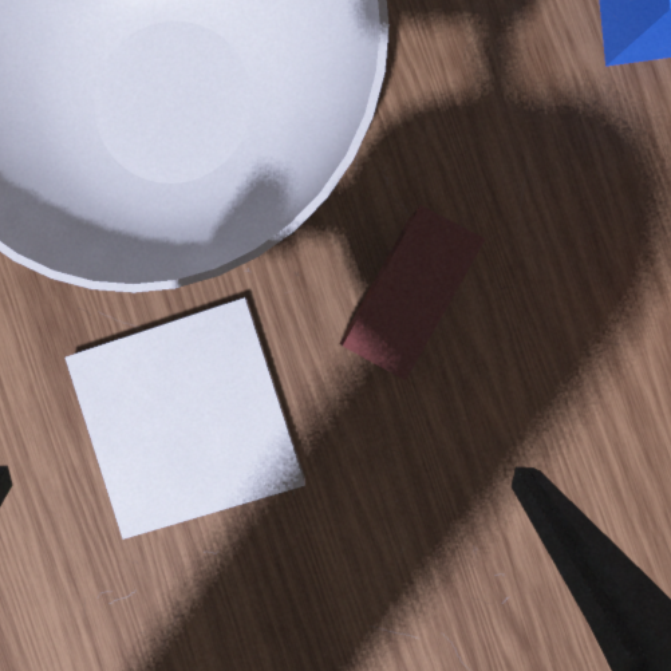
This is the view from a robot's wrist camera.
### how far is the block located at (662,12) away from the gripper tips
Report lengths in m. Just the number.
0.230

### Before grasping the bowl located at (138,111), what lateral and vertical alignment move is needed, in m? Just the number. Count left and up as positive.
(+0.058, +0.051)

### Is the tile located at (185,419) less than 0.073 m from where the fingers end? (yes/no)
no

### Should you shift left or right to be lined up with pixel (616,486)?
right

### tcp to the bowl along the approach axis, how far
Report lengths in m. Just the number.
0.196

